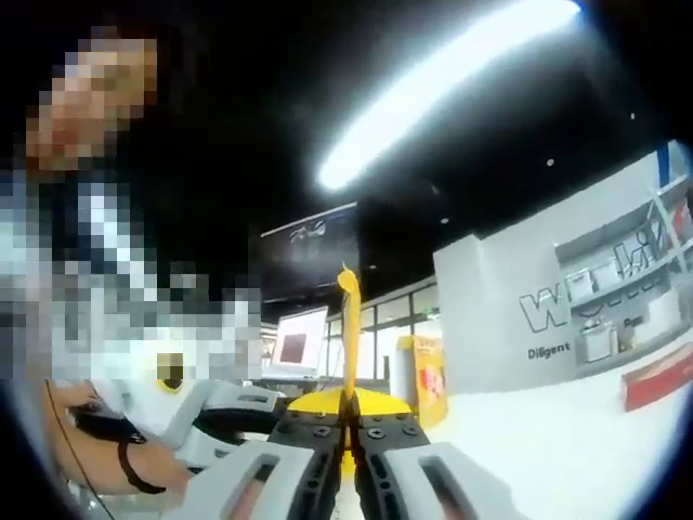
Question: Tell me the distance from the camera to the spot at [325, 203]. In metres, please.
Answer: 2.41 meters

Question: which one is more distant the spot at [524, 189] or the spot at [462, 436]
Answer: the spot at [524, 189]

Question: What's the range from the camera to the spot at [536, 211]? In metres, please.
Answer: 2.02 meters

